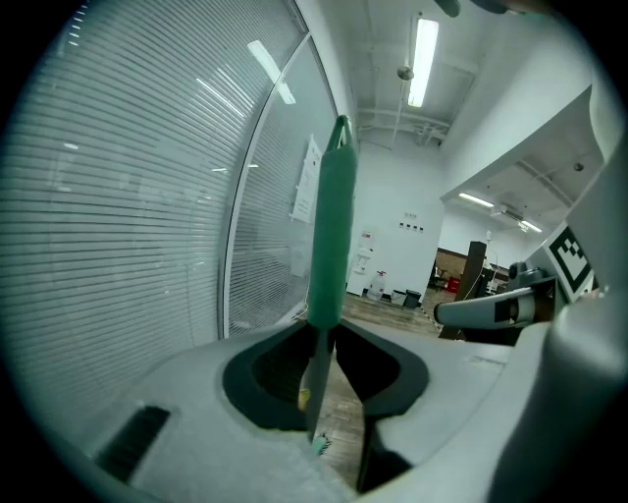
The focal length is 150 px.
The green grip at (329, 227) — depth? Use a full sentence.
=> From where the picture was taken, the green grip at (329, 227) is about 0.08 metres away.
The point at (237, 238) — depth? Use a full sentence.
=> From where the picture was taken, the point at (237, 238) is about 0.67 metres away.
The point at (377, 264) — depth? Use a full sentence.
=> From where the picture was taken, the point at (377, 264) is about 2.71 metres away.
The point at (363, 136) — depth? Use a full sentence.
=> From where the picture was taken, the point at (363, 136) is about 2.62 metres away.
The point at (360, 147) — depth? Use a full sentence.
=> From where the picture was taken, the point at (360, 147) is about 2.73 metres away.
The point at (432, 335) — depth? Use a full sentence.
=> From where the picture was taken, the point at (432, 335) is about 1.53 metres away.
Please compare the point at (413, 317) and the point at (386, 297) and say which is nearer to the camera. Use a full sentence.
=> Of the point at (413, 317) and the point at (386, 297), the shallower in depth is the point at (413, 317).
